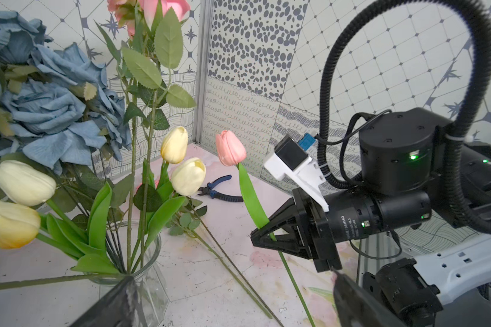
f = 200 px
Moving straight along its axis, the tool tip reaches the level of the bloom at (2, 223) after 5.5 cm.
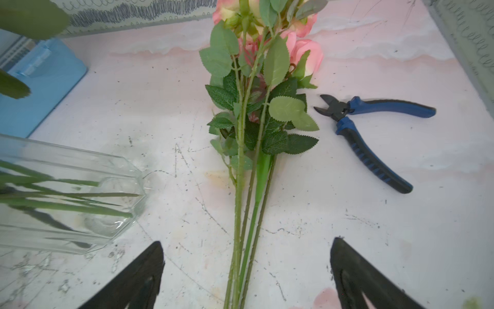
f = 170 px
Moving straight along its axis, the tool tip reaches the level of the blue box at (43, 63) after 24.3 cm.
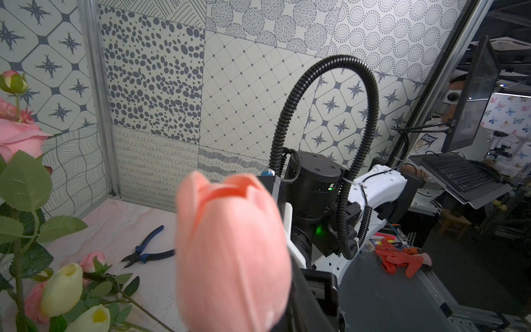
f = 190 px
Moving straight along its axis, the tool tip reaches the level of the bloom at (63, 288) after 5.7 cm.
